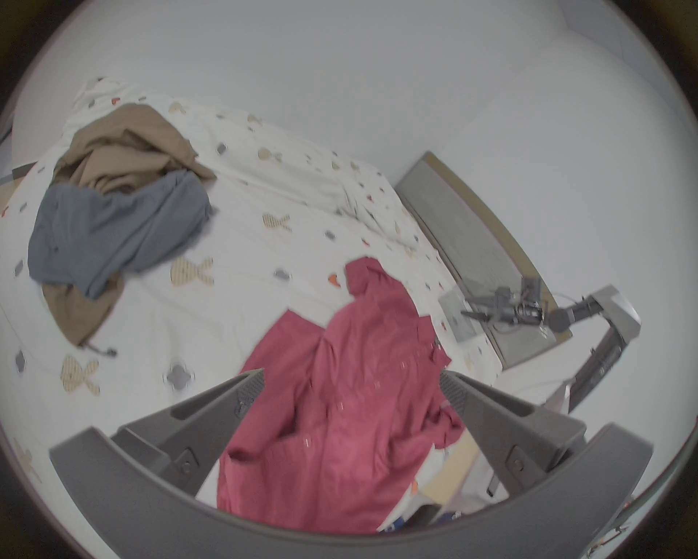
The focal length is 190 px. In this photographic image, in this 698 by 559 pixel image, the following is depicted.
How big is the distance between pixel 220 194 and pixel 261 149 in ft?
0.756

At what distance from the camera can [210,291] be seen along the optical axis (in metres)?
0.281

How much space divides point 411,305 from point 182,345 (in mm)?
519

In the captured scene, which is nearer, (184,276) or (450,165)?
(184,276)

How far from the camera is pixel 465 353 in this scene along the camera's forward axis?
0.652 metres

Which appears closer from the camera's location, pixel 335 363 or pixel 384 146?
pixel 335 363

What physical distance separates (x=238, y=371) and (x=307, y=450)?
0.513ft

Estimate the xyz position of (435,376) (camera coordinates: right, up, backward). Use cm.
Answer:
(23.1, -25.7, -44.3)

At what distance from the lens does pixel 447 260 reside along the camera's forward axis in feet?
3.664

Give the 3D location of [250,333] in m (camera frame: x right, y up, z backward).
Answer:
(-0.163, -0.088, -0.284)

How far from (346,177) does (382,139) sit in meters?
0.519

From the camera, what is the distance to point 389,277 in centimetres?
47.4

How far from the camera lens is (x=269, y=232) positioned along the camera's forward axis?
43.7 centimetres

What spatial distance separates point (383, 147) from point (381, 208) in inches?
24.42

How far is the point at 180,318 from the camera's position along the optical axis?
228 mm

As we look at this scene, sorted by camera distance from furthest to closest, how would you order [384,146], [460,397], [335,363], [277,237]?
[384,146] → [277,237] → [335,363] → [460,397]

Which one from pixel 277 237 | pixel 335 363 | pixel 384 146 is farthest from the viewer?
pixel 384 146

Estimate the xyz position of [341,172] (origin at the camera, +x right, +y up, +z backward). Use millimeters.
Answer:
(-33, 499, -802)

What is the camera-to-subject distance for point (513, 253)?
2.729 ft

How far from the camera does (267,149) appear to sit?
0.513 metres

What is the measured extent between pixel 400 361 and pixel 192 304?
439 millimetres

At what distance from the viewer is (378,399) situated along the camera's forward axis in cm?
33.2

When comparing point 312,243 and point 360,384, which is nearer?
point 360,384
